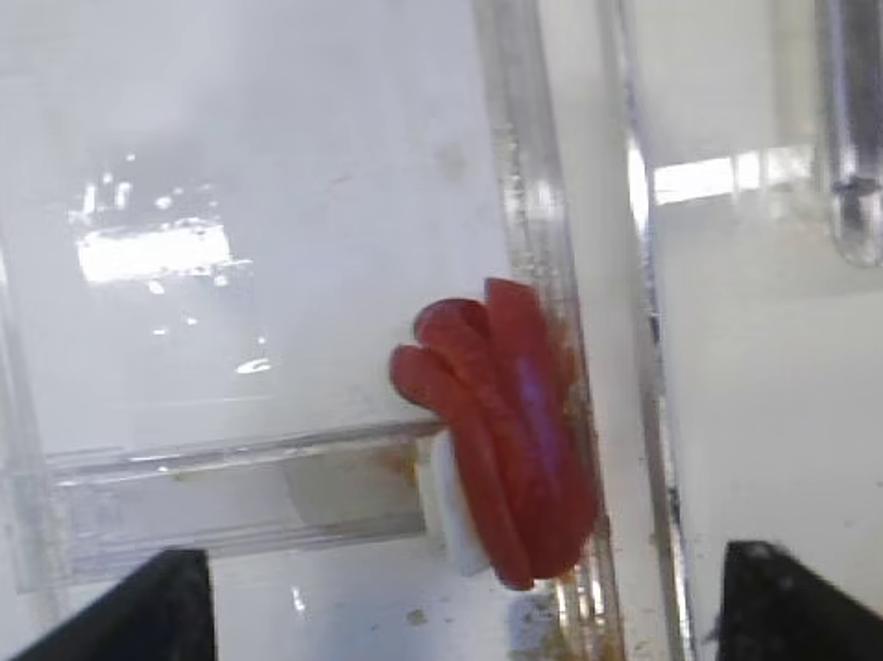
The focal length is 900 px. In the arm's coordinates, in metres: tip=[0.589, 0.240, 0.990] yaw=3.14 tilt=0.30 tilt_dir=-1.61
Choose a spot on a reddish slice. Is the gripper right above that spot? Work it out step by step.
Reddish slice: at (420, 377)
Going straight down, the gripper lands at: (457, 479)
Gap right in the image: about -0.010 m
Gap up in the image: about 0.026 m
Image right, in the arm's axes = (cos(yaw), sin(yaw)) = (cos(3.14), sin(3.14)) = (-1.000, 0.002)
Image up, in the arm's axes = (-sin(yaw), cos(yaw)) = (-0.002, -1.000)
Move = gap right * image right + gap up * image up = -0.010 * (-1.000, 0.002) + 0.026 * (-0.002, -1.000) = (0.010, -0.026) m
Goal = tip + move = (0.589, 0.240) + (0.010, -0.026) = (0.599, 0.214) m
Distance to move = sqrt(0.010^2 + (-0.026)^2) = 0.028 m
Lined up (within 0.02 m)? 0.028 >= 0.02, so no
